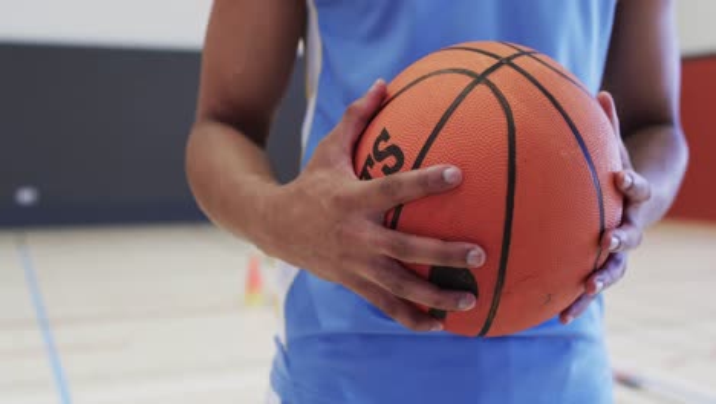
Prompt: How far is the orange basketball at pixel (502,173) from where the picture was taken? (in centimeters)
Response: 96.8 centimeters

Prompt: Of the spot at pixel (658,114) and the spot at pixel (389,117), which sits deeper in the scene?
Response: the spot at pixel (658,114)

Prompt: The spot at pixel (371,340) is how far from the camera? (in centimeters)
Response: 112.3 centimeters

Prompt: What's the distance to the spot at pixel (490,303) from the camera position? (in centimeters)
Response: 98.7 centimeters

Prompt: Kindly provide the distance between the spot at pixel (658,114) and the orange basketball at pixel (502,173). (in centimeters)
Response: 38.6 centimeters

